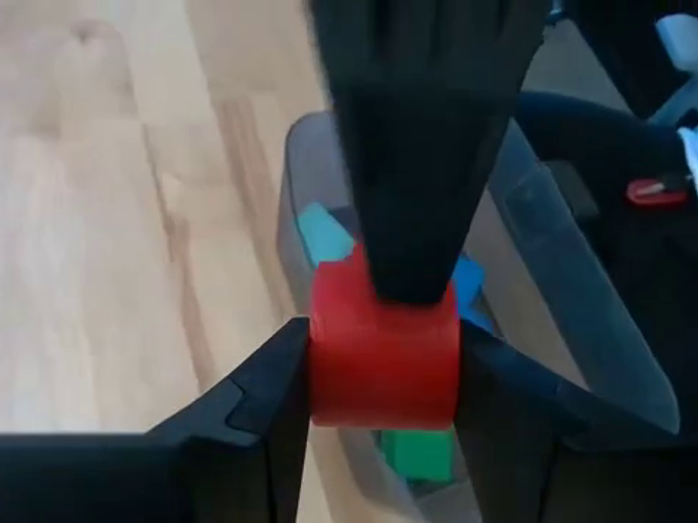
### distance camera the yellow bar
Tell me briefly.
This image doesn't seem to have a yellow bar in it.

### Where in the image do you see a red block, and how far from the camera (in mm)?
383,356, 91 millimeters

